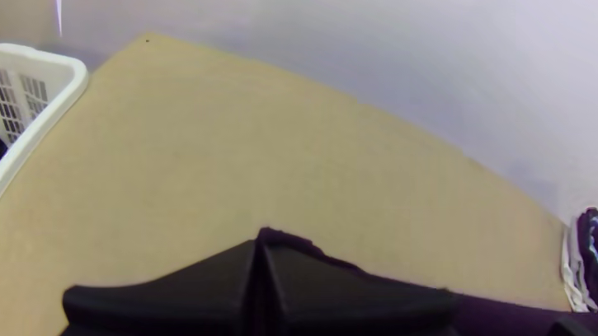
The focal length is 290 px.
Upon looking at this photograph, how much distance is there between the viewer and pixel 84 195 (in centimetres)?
18.7

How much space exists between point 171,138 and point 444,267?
0.32 metres

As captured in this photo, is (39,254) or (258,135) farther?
(258,135)

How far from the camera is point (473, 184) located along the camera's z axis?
0.40 metres

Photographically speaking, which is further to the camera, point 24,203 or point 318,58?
point 318,58

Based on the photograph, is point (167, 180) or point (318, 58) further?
point (318, 58)

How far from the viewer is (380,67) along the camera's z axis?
0.48m

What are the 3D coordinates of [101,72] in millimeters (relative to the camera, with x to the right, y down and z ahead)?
(-242, -123, 278)

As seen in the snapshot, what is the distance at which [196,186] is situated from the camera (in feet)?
0.77

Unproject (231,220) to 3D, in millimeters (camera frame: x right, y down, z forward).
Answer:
(-55, 43, 226)

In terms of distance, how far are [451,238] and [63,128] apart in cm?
45.3

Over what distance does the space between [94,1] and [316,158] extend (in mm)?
598

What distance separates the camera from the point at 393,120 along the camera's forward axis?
0.41 meters

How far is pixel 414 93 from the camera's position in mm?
506

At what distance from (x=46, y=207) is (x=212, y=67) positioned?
10.35 inches

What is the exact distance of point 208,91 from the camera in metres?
0.31

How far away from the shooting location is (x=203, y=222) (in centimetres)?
21.6

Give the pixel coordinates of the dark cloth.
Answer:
(510, 319)
